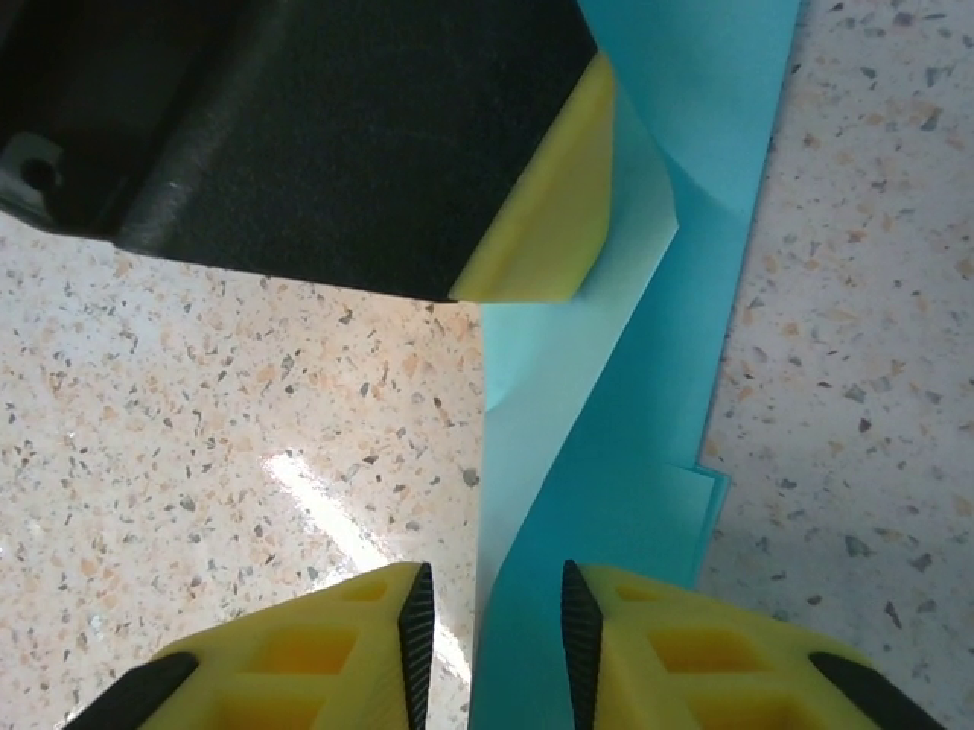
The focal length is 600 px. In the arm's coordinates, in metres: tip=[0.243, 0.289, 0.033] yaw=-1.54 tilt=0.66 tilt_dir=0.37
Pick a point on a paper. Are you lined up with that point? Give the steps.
Paper: at (639, 426)
Going straight down, the gripper lands at: (530, 565)
Offset right in the picture ≈ 0.022 m
Offset up in the picture ≈ 0.027 m
Picture right, in the arm's axes = (cos(yaw), sin(yaw)) = (cos(-1.54), sin(-1.54)) = (0.031, -1.000)
Picture up, in the arm's axes = (-sin(yaw), cos(yaw)) = (1.000, 0.031)
Move = offset right × picture right + offset up × picture up = 0.022 × (0.031, -1.000) + 0.027 × (1.000, 0.031) = (0.028, -0.021) m
Goal = tip + move = (0.243, 0.289) + (0.028, -0.021) = (0.271, 0.268) m
Length of the move = √(0.028² + (-0.021)²) = 0.035 m
Lined up (within 0.02 m)? 0.035 ≥ 0.02, so no
